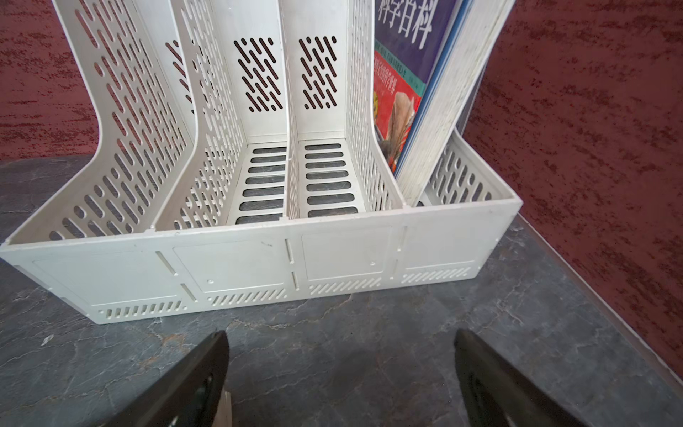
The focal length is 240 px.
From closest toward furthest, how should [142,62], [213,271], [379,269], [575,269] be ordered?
[213,271], [379,269], [142,62], [575,269]

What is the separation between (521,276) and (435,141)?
14.5 centimetres

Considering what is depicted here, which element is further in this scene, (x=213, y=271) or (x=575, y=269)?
(x=575, y=269)

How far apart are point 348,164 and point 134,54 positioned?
0.264 metres

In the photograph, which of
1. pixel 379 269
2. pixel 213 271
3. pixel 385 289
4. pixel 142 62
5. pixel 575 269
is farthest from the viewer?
pixel 575 269

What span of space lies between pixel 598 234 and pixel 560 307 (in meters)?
0.119

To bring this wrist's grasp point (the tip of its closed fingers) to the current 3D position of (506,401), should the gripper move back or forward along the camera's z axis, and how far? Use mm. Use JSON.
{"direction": "back", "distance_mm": 28}

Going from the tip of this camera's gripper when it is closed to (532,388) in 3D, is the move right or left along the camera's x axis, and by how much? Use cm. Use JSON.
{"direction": "right", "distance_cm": 5.5}

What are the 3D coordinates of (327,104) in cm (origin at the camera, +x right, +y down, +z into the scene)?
(-1.4, -14.3, 35.3)

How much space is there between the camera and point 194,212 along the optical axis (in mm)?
196

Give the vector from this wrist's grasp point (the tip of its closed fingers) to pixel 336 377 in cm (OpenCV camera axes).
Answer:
(-0.1, 6.0, 7.3)

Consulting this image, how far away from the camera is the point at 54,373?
16.9 cm

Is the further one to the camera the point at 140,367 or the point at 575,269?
the point at 575,269

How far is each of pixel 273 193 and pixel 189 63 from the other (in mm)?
145

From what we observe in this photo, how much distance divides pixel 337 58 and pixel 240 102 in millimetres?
145

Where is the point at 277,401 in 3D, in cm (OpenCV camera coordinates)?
(-3.9, 11.9, 15.8)

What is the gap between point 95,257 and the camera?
0.480 ft

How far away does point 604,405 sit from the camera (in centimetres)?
15.8

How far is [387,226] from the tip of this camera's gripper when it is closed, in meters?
0.084

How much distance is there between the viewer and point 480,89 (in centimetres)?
39.8

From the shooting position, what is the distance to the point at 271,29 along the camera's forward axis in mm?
291

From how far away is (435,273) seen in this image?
207 mm

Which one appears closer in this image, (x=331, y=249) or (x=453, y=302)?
(x=331, y=249)

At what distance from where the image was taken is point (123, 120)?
23.3cm

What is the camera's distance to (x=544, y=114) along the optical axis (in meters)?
0.300

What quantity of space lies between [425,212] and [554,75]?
0.281 m

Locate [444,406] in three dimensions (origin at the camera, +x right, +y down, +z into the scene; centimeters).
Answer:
(7.0, 12.1, 15.7)
